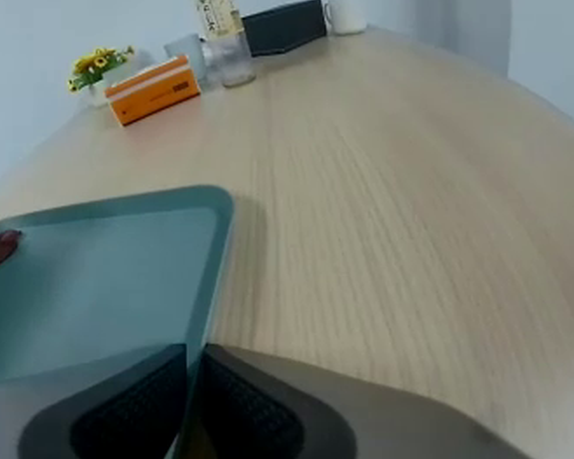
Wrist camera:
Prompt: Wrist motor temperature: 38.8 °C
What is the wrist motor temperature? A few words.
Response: 38.8 °C

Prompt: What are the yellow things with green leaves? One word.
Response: Flowers

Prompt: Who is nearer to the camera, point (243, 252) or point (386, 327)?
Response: point (386, 327)

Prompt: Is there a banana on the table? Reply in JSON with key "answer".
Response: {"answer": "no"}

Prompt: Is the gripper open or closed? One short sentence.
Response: The gripper is closed, with its fingers nearly touching.

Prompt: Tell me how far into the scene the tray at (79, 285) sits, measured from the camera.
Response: Depth: 13 centimeters.

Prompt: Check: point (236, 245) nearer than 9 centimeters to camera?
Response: No.

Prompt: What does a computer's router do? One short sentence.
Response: A router passes data between networks, such as a home network and the internet.

